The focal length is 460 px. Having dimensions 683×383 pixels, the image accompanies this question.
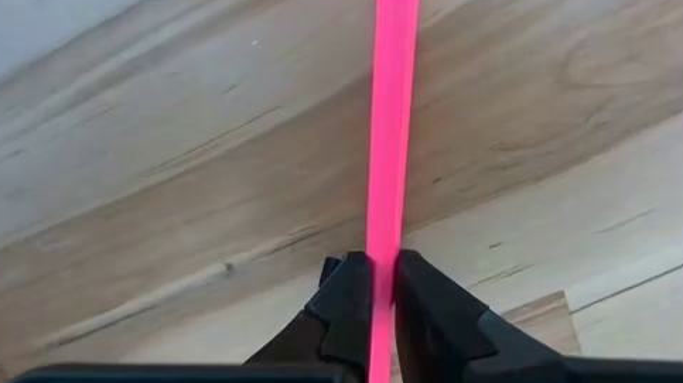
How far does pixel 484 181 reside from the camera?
0.097 m

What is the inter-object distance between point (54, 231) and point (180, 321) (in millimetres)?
35

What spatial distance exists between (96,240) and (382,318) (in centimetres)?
6.6

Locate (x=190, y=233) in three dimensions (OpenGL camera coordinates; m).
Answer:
(-0.034, -0.009, -0.102)

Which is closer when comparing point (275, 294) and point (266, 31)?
point (266, 31)

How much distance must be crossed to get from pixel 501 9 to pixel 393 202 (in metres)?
0.042

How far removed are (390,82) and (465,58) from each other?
0.049ft

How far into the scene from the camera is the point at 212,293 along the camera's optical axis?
108mm

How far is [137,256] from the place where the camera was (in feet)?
0.341

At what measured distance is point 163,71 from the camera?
0.087 meters

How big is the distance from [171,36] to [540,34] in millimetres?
68

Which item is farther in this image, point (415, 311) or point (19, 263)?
point (19, 263)

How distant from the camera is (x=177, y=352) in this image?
116 millimetres

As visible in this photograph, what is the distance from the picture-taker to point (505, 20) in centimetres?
8.4

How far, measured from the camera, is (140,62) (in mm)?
86

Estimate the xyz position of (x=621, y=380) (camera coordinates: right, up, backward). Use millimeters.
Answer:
(22, -15, -35)

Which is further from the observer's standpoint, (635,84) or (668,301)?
(668,301)

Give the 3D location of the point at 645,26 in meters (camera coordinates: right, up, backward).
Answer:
(0.057, 0.031, -0.085)

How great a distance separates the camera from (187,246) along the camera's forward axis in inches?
4.06

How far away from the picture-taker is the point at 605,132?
0.305 ft

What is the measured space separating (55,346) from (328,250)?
75mm
